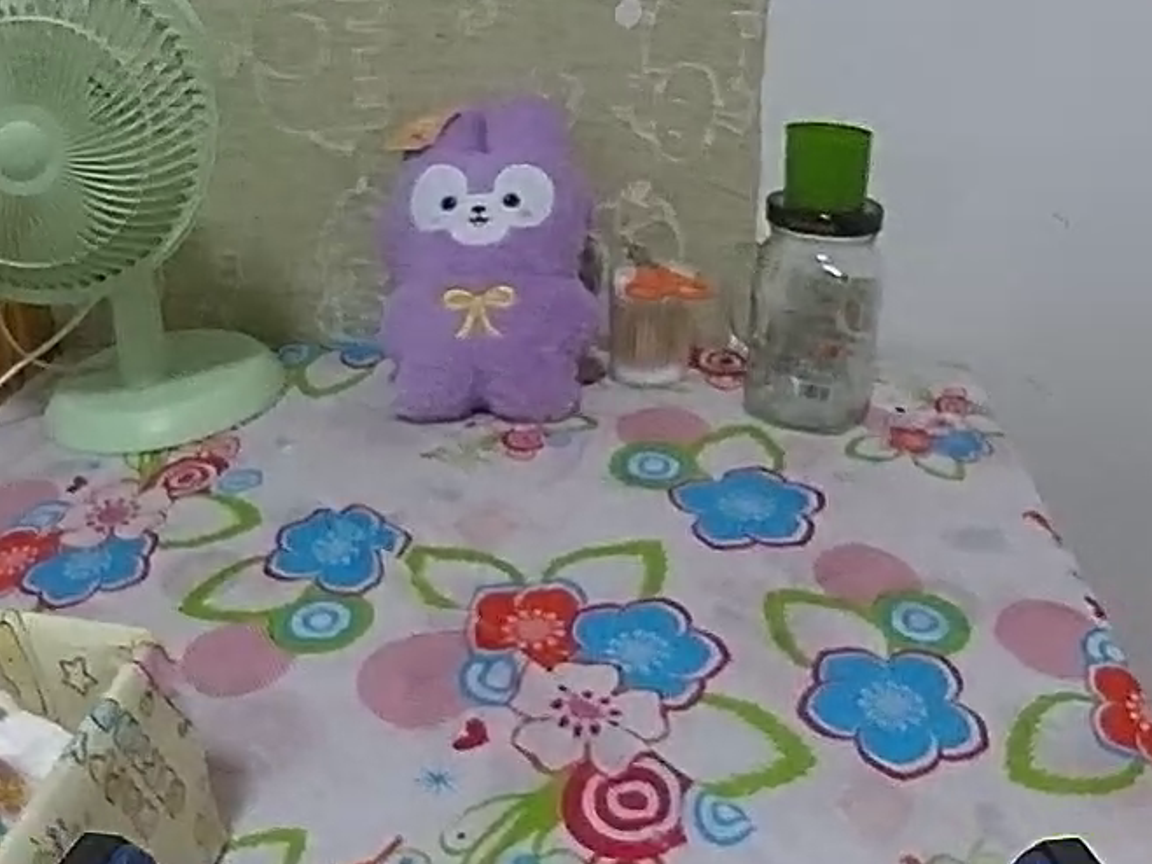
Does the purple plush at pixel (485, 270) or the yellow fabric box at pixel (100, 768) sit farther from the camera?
purple plush
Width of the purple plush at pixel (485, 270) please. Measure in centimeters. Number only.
12.9
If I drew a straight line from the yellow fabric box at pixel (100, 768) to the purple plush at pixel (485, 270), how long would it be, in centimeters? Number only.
43.7
